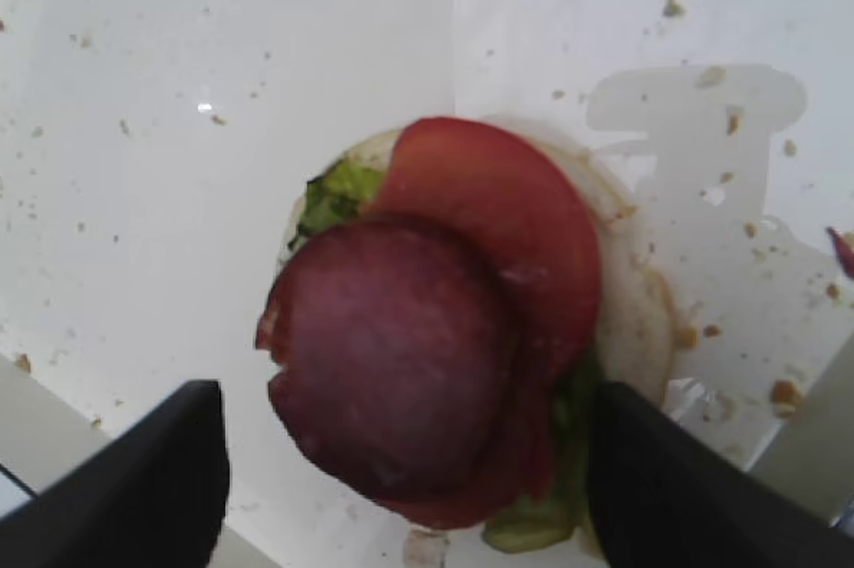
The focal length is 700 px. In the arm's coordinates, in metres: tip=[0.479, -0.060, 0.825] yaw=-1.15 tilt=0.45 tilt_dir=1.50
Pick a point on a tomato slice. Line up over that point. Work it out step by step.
Tomato slice: pixel (520, 207)
Going straight down, the gripper lands at: (430, 411)
Error right in the picture ≈ 0.013 m
Error up in the picture ≈ 0.038 m
Picture right, in the arm's axes = (cos(yaw), sin(yaw)) = (cos(-1.15), sin(-1.15)) = (0.408, -0.913)
Picture up, in the arm's axes = (-sin(yaw), cos(yaw)) = (0.913, 0.408)
Move = error right · picture right + error up · picture up = 0.013 · (0.408, -0.913) + 0.038 · (0.913, 0.408) = (0.040, 0.004) m
Goal = tip + move = (0.479, -0.060) + (0.040, 0.004) = (0.519, -0.056) m
Length of the move = √(0.040² + 0.004²) = 0.040 m
Lined up already (within 0.02 m)? 0.040 ≥ 0.02, so no
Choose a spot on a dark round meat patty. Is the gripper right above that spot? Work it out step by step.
Dark round meat patty: pixel (392, 357)
Going straight down, the gripper lands at: (430, 411)
Error right in the picture ≈ -0.008 m
Error up in the picture ≈ 0.010 m
Picture right, in the arm's axes = (cos(yaw), sin(yaw)) = (cos(-1.15), sin(-1.15)) = (0.408, -0.913)
Picture up, in the arm's axes = (-sin(yaw), cos(yaw)) = (0.913, 0.408)
Move = error right · picture right + error up · picture up = -0.008 · (0.408, -0.913) + 0.010 · (0.913, 0.408) = (0.006, 0.011) m
Goal = tip + move = (0.479, -0.060) + (0.006, 0.011) = (0.485, -0.049) m
Length of the move = √(0.006² + 0.011²) = 0.013 m
Lined up (within 0.02 m)? 0.013 < 0.02, so yes
